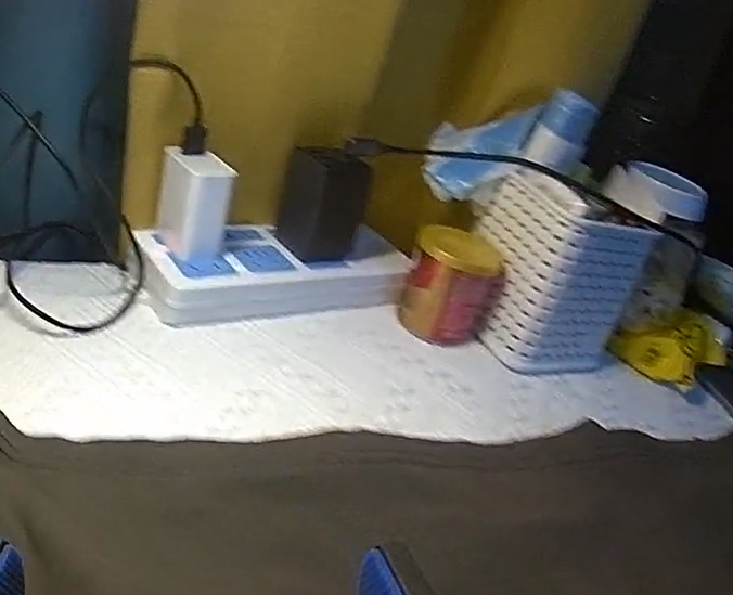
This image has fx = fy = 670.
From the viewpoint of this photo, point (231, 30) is thirty-five centimetres away.
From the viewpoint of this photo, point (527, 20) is forty-two centimetres away.
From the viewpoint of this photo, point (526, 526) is thirty centimetres away.
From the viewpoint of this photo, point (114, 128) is thirty-seven centimetres away.
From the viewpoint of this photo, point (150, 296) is thirty-seven centimetres away.
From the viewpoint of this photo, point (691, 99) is eighty-nine centimetres away.
